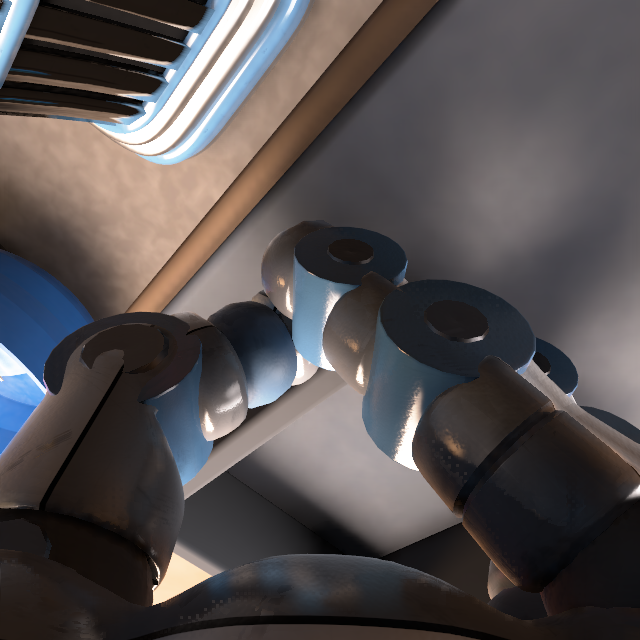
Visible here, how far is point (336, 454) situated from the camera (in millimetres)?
162

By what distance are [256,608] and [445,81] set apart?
10.3 centimetres

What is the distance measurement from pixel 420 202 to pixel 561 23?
0.04 m

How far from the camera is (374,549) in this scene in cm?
19.0

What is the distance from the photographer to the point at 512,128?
0.10 m

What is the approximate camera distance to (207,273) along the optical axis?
130 mm

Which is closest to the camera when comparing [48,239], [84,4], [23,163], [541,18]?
[541,18]

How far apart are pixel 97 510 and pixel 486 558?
14.4 cm

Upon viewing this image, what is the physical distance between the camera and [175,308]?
138mm

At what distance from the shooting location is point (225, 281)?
0.427 feet

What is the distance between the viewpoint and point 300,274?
0.08 metres

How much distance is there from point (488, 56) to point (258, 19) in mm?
692

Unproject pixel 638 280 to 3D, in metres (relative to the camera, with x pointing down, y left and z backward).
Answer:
(-0.010, -0.083, -0.114)

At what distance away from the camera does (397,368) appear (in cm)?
6.2

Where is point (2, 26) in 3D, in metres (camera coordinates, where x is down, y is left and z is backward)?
(-0.257, 0.279, -0.383)

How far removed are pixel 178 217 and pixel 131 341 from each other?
1.02m

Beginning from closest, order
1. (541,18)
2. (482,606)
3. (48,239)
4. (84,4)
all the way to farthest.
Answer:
(482,606), (541,18), (84,4), (48,239)

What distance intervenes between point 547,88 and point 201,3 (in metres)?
0.68

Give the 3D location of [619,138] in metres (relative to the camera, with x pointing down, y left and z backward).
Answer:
(-0.041, -0.067, -0.098)

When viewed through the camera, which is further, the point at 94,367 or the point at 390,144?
the point at 390,144

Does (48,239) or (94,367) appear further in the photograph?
(48,239)

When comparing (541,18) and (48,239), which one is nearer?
(541,18)

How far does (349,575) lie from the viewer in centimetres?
3.9
